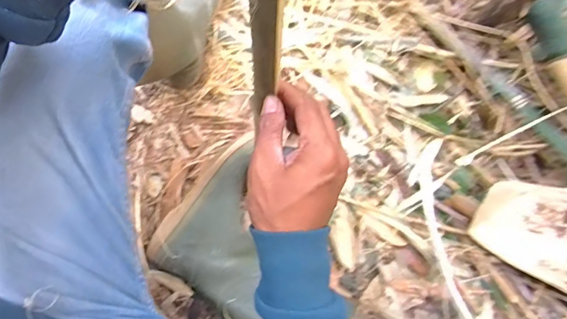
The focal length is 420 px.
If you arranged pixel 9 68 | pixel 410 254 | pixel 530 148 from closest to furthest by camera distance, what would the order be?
pixel 9 68 < pixel 410 254 < pixel 530 148

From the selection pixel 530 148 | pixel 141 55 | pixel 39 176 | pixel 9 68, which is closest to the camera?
pixel 9 68

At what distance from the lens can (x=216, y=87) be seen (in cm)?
73.6

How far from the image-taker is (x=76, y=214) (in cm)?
36.2

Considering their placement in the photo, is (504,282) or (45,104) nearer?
(45,104)

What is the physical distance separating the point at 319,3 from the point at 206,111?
1.164 feet

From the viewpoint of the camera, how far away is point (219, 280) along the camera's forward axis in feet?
1.93

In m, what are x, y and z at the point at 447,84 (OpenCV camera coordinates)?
(0.318, -0.149, 0.860)

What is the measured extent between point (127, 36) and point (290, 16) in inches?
18.29

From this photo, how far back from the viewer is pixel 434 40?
2.958 feet

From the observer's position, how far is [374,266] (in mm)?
688

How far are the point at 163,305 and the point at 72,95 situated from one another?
0.40m

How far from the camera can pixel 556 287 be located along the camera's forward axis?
70.4 cm

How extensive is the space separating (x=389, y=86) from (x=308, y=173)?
586mm

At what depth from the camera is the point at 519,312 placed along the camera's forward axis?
2.310 feet

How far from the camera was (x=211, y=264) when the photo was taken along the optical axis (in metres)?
0.59

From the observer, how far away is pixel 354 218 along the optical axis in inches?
27.42

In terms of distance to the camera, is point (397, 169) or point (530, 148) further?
point (530, 148)

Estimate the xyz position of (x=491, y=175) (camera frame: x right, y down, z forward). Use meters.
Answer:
(0.397, 0.030, 0.862)

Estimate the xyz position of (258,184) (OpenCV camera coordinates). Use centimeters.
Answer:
(-1.9, 1.8, 30.4)

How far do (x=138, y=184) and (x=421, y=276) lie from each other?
0.47m

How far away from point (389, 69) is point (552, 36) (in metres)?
0.30

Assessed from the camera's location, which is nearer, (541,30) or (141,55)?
(141,55)
